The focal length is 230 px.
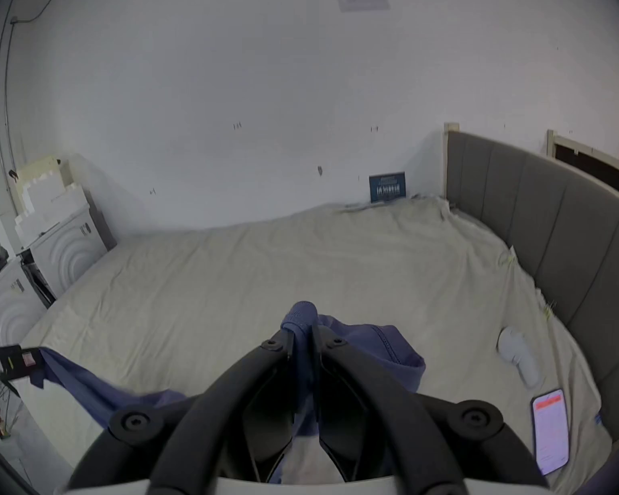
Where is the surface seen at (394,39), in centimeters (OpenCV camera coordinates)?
(37.4, -88.2, 65.2)

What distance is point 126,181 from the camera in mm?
1083

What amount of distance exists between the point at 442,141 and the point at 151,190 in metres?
1.583

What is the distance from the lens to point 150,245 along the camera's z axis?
1.086m

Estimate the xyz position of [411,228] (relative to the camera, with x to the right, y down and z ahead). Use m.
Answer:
(0.354, -0.062, 0.741)

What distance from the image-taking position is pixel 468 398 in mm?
277

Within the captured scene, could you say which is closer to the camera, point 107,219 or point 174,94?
point 174,94

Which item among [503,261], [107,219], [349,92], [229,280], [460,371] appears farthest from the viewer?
[107,219]

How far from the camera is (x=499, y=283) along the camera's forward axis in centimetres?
43.2

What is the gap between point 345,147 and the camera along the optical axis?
94.8cm

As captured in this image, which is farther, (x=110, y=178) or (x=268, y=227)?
(x=110, y=178)

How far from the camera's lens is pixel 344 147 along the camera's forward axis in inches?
37.33

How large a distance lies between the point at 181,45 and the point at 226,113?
462mm

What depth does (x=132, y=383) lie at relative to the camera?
0.389 m

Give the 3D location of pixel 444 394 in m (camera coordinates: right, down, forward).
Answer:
(0.233, 0.261, 0.300)

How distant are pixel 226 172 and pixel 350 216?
64.0 centimetres

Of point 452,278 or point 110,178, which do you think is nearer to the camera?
point 452,278

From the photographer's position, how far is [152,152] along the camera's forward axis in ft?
3.241

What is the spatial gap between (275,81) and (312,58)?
0.633 feet

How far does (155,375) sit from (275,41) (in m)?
1.248

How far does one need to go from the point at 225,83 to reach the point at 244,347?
41.09 inches

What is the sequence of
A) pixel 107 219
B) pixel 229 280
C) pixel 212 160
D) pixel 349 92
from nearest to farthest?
pixel 229 280, pixel 349 92, pixel 212 160, pixel 107 219

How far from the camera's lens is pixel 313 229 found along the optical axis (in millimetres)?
892
